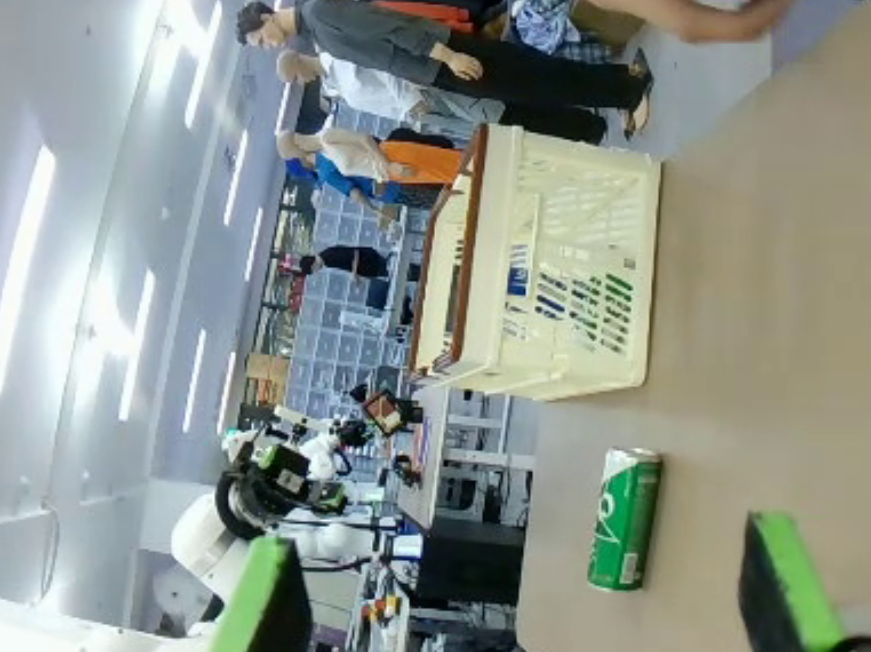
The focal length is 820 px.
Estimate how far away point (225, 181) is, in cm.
547.3
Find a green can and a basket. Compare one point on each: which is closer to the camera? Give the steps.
Green can: pixel (625, 515), depth ≈ 73.5 cm
Basket: pixel (552, 266), depth ≈ 83.0 cm
Compare the depths: 73.5 < 83.0
Closer: green can
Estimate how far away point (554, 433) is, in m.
1.113
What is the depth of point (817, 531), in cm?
49.0
